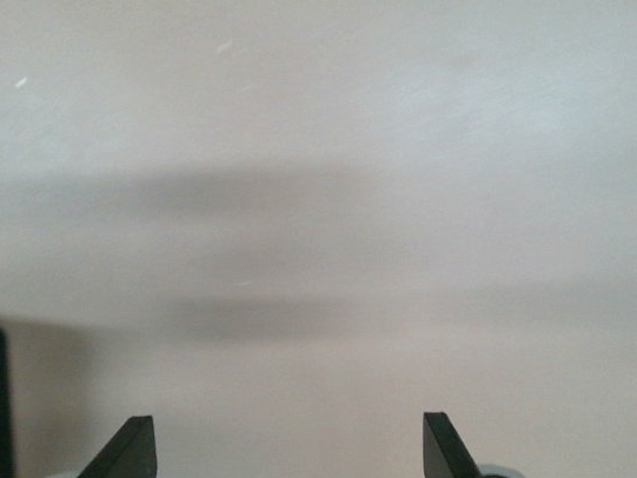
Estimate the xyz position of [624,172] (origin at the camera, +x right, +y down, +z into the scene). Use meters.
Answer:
(0.195, -0.042, 0.289)

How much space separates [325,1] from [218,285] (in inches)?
7.80

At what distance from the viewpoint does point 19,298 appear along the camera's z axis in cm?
33.7

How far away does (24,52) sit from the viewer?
11.87 inches

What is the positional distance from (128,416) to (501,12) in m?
0.385

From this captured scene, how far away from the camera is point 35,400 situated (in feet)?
1.159

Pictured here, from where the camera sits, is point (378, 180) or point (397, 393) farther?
point (397, 393)

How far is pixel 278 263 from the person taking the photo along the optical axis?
0.318m

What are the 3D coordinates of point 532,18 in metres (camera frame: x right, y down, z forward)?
(0.129, -0.133, 0.276)

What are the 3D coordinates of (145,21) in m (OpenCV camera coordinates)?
(-0.110, -0.138, 0.293)

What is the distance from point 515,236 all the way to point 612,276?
7.2 centimetres

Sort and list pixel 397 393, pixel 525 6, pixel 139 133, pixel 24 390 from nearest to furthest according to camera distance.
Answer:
pixel 525 6 → pixel 139 133 → pixel 397 393 → pixel 24 390

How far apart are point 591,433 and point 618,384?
0.043 m

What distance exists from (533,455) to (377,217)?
21.7 centimetres

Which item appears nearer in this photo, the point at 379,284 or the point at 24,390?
the point at 379,284

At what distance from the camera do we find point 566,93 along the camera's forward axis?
0.283 metres

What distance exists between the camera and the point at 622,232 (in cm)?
29.7

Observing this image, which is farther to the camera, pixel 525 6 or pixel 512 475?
pixel 512 475

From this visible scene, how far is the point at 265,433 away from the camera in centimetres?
34.5

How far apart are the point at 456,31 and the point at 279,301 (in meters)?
0.209

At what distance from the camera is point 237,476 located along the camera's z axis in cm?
35.5

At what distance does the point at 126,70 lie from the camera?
0.299 m

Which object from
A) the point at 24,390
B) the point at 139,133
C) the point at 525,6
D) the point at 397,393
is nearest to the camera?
the point at 525,6
